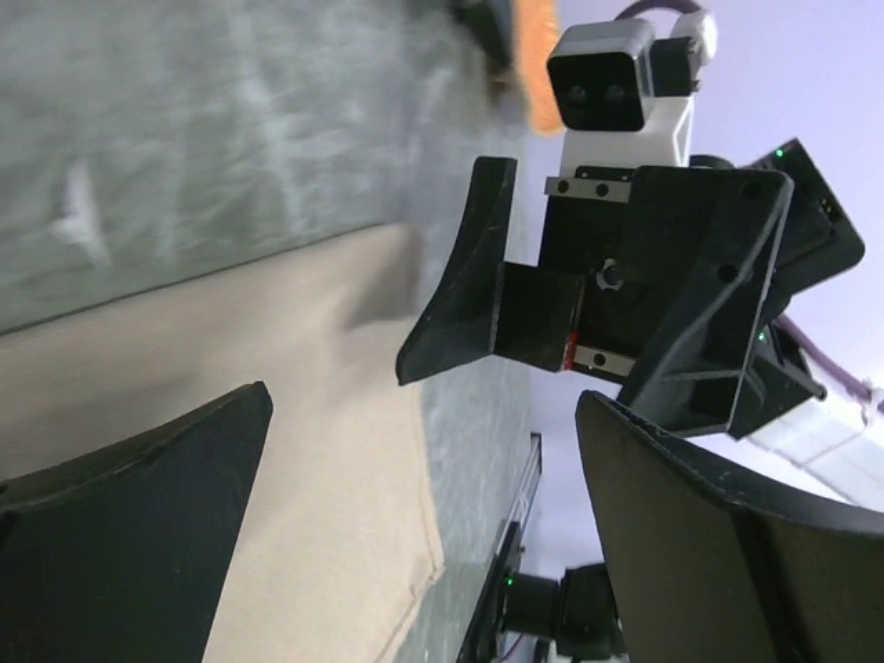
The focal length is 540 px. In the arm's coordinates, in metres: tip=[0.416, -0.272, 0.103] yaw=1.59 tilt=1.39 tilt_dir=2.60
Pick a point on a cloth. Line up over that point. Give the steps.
Cloth: at (336, 562)
Where the gripper would land: (194, 395)
Error right in the picture: about 0.104 m
Error up in the picture: about -0.083 m
Picture right, in the arm's axes = (cos(yaw), sin(yaw)) = (cos(1.59), sin(1.59)) = (-0.019, 1.000)
Picture up, in the arm's axes = (-sin(yaw), cos(yaw)) = (-1.000, -0.019)
Move = error right * picture right + error up * picture up = 0.104 * (-0.019, 1.000) + (-0.083) * (-1.000, -0.019) = (0.081, 0.106) m
Goal = tip + move = (0.416, -0.272) + (0.081, 0.106) = (0.497, -0.166) m
Distance to move = sqrt(0.081^2 + 0.106^2) = 0.133 m
Lined up before moving (within 0.02 m)? 0.133 >= 0.02, so no
